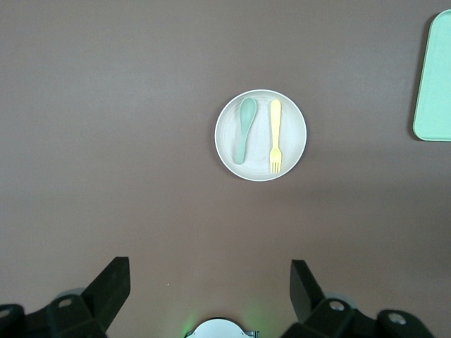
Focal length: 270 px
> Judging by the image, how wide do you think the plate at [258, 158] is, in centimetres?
Around 20.4 cm
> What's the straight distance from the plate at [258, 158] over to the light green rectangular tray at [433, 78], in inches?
Around 16.1 in
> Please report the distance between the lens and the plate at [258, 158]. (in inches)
Around 24.6 in
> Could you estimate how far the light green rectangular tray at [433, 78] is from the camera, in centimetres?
Around 58.1 cm
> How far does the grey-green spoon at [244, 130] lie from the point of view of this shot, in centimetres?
Around 60.6 cm
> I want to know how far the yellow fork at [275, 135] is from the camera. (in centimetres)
Around 60.7 cm
